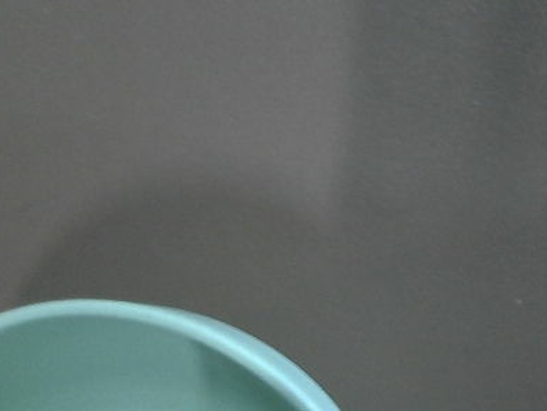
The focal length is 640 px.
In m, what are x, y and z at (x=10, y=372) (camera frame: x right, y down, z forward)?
(-0.071, 0.046, 0.181)

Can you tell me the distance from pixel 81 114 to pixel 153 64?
29 mm

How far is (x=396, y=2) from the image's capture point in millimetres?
196

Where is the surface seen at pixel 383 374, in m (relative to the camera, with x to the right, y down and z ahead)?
(0.034, 0.052, 0.193)

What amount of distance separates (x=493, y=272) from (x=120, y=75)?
13.4 centimetres

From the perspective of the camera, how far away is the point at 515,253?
7.28 inches

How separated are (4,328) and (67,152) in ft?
0.218

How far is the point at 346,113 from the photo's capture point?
0.651ft

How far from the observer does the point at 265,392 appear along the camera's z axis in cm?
17.9

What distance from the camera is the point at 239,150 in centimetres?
20.6

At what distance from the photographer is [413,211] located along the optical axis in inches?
7.58

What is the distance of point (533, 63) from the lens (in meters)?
0.185

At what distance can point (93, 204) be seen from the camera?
217 mm

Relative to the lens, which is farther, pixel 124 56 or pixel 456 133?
pixel 124 56

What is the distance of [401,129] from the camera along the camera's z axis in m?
0.194

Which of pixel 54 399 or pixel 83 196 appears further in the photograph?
pixel 83 196

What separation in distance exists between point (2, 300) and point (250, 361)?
0.316 feet

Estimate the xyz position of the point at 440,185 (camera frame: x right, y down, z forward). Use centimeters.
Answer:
(5.1, -0.6, 19.1)

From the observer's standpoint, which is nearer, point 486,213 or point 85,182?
point 486,213

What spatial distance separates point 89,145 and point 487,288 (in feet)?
0.443

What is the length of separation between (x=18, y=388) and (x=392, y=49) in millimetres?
145
